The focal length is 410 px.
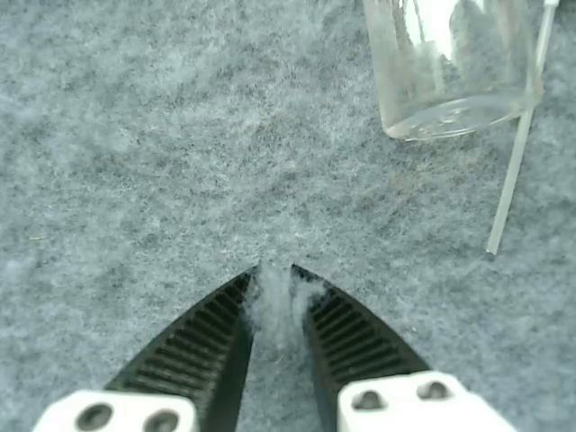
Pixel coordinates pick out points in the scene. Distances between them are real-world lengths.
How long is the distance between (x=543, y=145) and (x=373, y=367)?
96 millimetres

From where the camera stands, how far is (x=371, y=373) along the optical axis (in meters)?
0.09

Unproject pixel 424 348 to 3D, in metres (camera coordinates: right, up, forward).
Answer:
(0.044, -0.043, 0.131)

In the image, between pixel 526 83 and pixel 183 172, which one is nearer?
pixel 526 83

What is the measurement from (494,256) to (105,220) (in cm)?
13.2

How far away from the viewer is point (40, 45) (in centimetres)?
15.2

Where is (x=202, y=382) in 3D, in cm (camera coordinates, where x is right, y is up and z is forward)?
(-1.8, -3.5, 8.5)

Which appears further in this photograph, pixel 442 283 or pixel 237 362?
pixel 442 283

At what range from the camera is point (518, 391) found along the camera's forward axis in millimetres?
127

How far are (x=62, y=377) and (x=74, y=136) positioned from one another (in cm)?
8.5

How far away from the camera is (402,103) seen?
0.360ft

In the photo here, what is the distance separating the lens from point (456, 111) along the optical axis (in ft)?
0.36

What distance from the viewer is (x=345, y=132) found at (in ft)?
0.45

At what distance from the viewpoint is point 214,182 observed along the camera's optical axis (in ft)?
0.46

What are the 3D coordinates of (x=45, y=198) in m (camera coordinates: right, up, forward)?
(-0.088, 0.006, 0.147)

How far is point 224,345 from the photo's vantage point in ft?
0.32

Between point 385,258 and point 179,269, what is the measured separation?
0.07 meters

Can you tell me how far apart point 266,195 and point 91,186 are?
6.3cm

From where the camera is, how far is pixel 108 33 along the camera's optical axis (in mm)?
150

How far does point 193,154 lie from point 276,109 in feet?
0.11
